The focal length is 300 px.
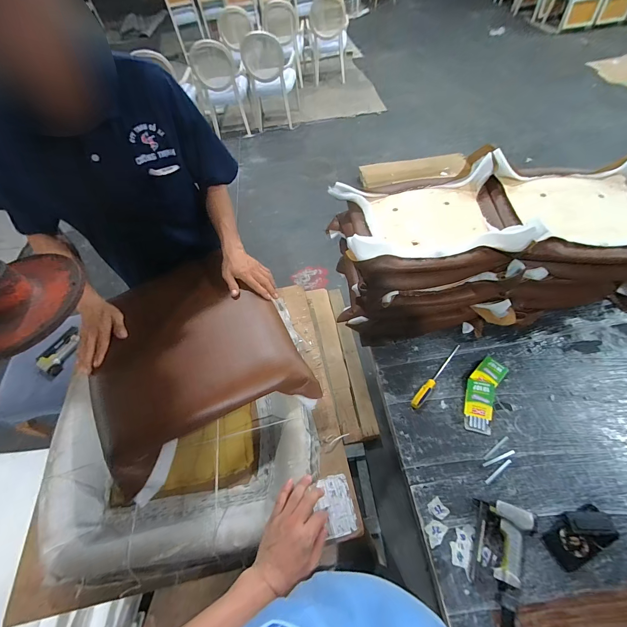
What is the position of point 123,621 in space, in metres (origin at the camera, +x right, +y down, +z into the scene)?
(-0.682, 1.108, 1.064)

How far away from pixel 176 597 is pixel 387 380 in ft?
3.56

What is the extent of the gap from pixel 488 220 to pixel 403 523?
4.476ft

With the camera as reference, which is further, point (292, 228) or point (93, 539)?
point (292, 228)

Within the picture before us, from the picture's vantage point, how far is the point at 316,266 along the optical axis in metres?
2.31

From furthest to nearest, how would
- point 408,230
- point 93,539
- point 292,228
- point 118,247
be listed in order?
point 292,228
point 408,230
point 118,247
point 93,539

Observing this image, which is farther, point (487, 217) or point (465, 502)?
point (487, 217)

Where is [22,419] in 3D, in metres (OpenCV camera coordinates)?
(-1.155, 0.422, 1.176)

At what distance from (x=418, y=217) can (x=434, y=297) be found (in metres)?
0.27

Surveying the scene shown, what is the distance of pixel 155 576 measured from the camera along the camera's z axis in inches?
20.63

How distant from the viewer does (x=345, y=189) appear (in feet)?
3.48

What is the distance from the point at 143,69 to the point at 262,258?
1834mm

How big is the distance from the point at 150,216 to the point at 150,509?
25.26 inches

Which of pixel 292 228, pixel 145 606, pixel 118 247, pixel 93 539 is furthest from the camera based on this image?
pixel 292 228

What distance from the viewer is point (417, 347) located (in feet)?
3.45

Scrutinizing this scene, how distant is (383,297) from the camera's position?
0.89m

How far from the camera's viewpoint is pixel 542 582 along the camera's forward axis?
68.5 cm

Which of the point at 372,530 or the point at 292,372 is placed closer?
the point at 292,372

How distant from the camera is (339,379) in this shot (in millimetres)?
1695

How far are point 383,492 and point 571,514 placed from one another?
0.83 metres

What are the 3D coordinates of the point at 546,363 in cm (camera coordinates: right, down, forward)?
(76.5, 16.3, 97.3)

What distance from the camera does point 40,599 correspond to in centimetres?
53.0

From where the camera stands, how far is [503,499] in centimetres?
79.2
